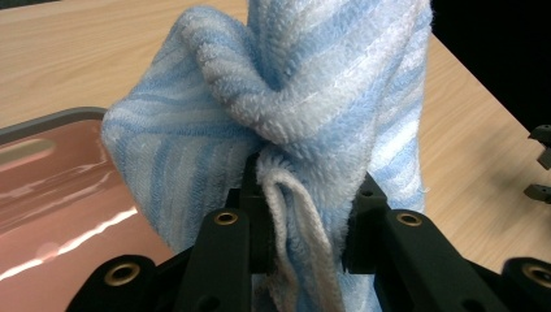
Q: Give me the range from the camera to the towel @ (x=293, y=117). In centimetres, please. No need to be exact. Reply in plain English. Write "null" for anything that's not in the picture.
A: 7 cm or so.
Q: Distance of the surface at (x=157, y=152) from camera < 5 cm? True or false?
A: False
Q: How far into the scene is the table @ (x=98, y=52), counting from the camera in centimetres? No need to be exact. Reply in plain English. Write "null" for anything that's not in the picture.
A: 33 cm.
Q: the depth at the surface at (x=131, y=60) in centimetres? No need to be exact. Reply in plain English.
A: Roughly 33 cm from the viewpoint.
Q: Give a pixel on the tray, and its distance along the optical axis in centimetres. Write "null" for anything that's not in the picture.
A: (x=59, y=189), 25 cm
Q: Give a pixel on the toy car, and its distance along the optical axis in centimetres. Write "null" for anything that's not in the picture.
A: null
